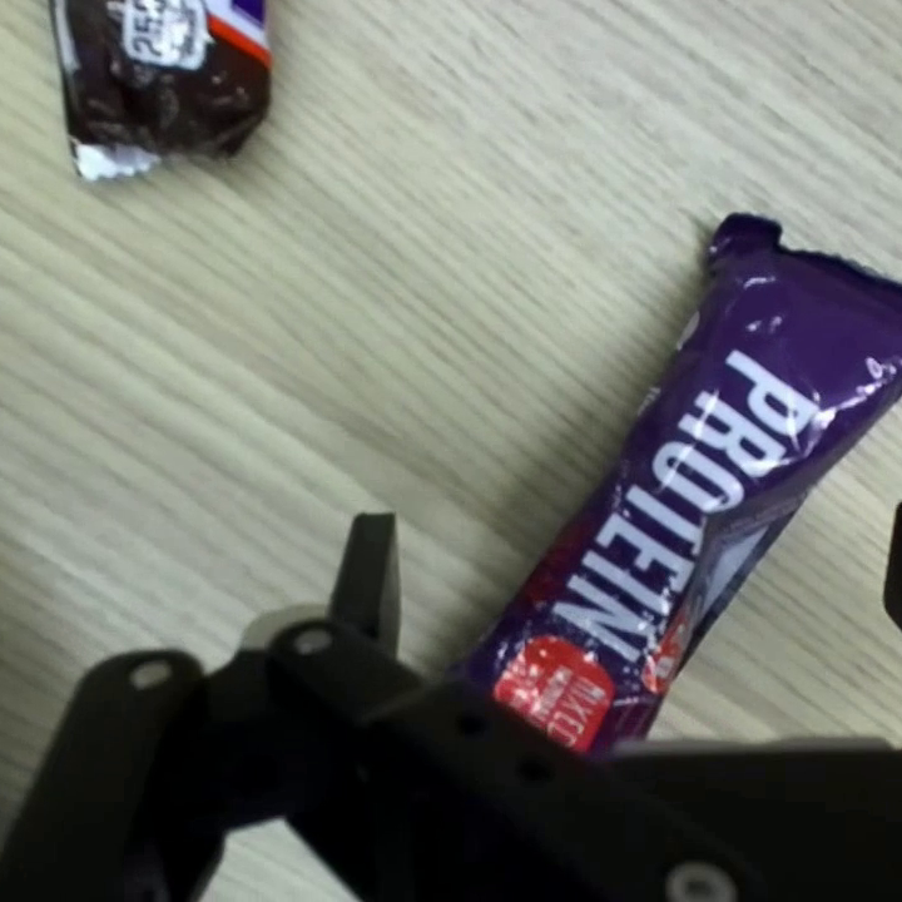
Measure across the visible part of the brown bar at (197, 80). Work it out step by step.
Real span ≈ 3.2 cm
Edge pixels: (63, 91), (270, 75)
Span in the image = √((270 − 63)² + (91 − 75)²) = 208 px
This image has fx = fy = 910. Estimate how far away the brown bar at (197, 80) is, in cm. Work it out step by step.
Depth = focal length × real span ÷ span in the image = 910 × 3.2 ÷ 208 = 14.0 cm
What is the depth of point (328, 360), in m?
0.177
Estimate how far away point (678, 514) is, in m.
0.153
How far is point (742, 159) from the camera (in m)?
0.176
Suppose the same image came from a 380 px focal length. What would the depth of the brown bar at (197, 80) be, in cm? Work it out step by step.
Depth = focal length × real span ÷ span in the image = 380 × 3.2 ÷ 208 = 5.8 cm
